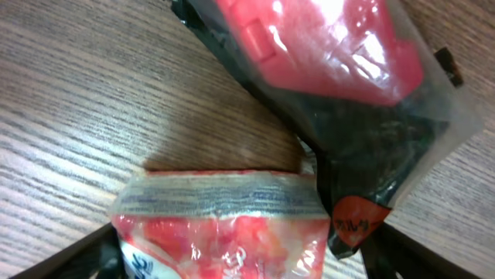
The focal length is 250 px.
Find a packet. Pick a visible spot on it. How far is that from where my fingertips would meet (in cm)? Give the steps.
Where the fingertips would meet: at (245, 229), depth ≈ 9.5 cm
Packet: at (212, 225), depth ≈ 7.2 cm
Forward = object depth − fingertip depth = 7.2 − 9.5 = -2.3 cm
Right of the fingertips ≈ -0.9 cm
Down from the fingertips ≈ -0.9 cm
Total distance = √(forward² + right² + down²) = √((-2.3)² + (-0.9)² + (-0.9)²) = 2.6 cm
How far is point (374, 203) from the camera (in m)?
0.07
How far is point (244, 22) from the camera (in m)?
0.07
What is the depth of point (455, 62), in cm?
9.0
